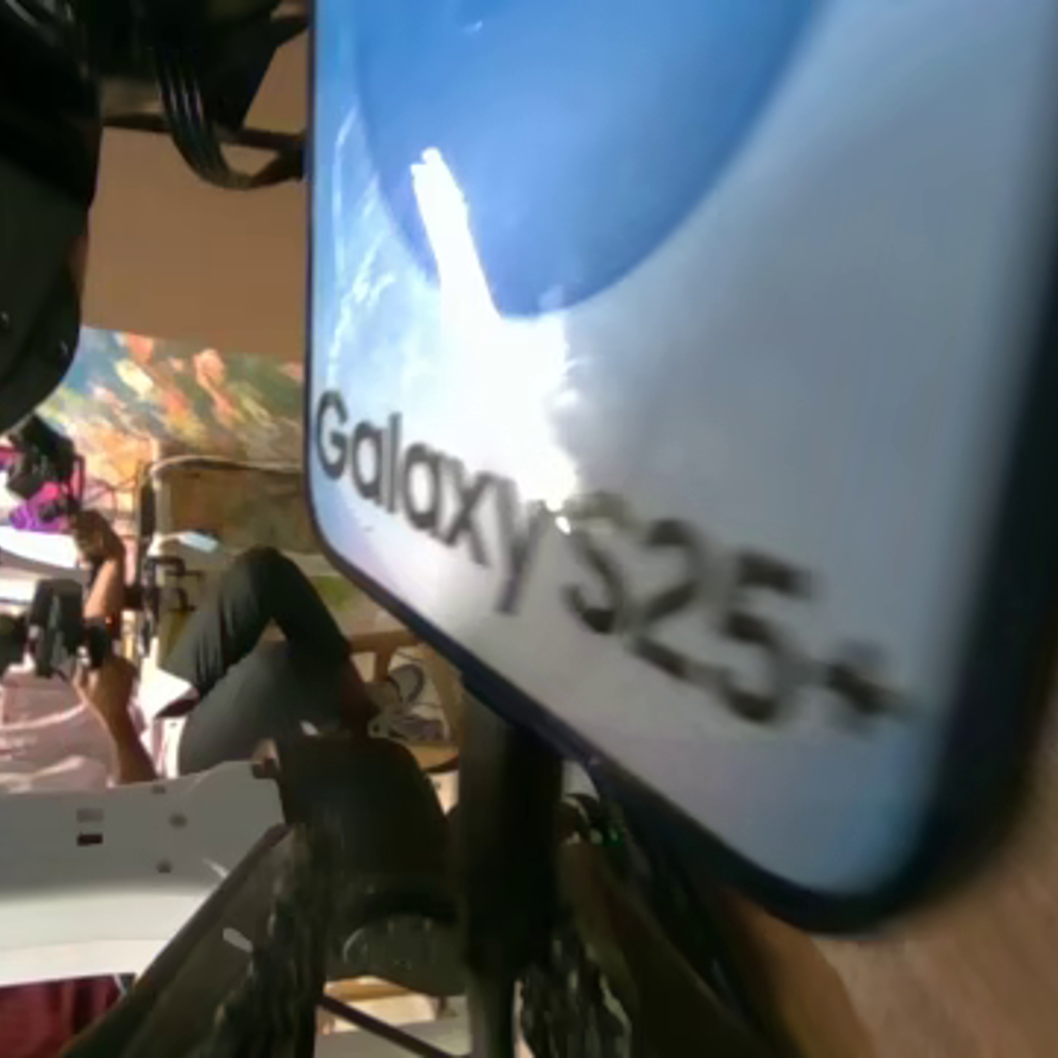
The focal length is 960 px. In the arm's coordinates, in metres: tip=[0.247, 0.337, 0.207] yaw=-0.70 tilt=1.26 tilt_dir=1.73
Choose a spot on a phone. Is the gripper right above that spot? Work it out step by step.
Phone: at (680, 445)
Spot straight below the gripper: right of the image
Gap right in the image ≈ 0.053 m (as if seen from straight overhead; perspective puts the point's pixel left of the landing spot)
Gap up in the image ≈ 0.027 m
Image right, in the arm's axes = (cos(yaw), sin(yaw)) = (cos(-0.70), sin(-0.70)) = (0.765, -0.644)
Image up, in the arm's axes = (-sin(yaw), cos(yaw)) = (0.644, 0.765)
Move = gap right × image right + gap up × image up = 0.053 × (0.765, -0.644) + 0.027 × (0.644, 0.765) = (0.058, -0.013) m
Target = tip + move = (0.247, 0.337) + (0.058, -0.013) = (0.305, 0.324) m
Length of the move = √(0.058² + (-0.013)²) = 0.059 m
Lined up (within 0.02 m)? 0.059 ≥ 0.02, so no
